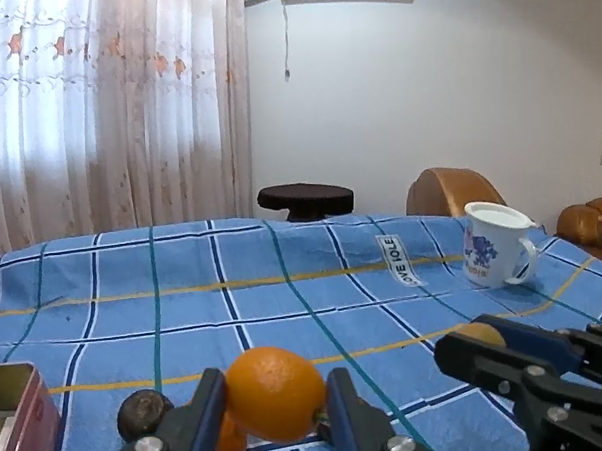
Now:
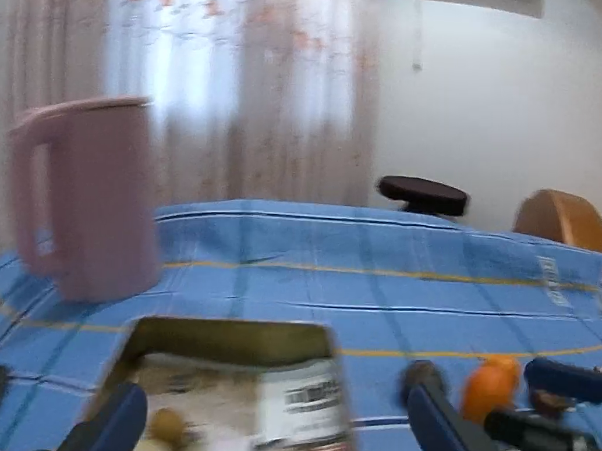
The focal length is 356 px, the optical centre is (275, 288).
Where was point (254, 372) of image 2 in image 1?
[1, 417]
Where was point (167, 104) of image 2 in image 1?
[23, 153]
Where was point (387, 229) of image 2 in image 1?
[179, 243]
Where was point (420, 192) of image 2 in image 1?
[299, 197]
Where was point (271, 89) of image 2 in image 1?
[129, 120]
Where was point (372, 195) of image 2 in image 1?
[255, 209]
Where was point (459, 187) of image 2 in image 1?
[342, 184]
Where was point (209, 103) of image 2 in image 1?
[65, 145]
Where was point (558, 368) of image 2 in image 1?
moved
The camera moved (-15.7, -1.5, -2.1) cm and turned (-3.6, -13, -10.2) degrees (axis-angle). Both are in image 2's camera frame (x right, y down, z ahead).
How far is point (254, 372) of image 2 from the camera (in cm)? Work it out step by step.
In image 1: (1, 417)
Lens distortion: too large to triangulate
Estimated depth ≈ 27.0 cm
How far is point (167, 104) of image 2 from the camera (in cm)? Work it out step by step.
In image 1: (23, 153)
Lens distortion: too large to triangulate
Estimated depth ≈ 105.1 cm
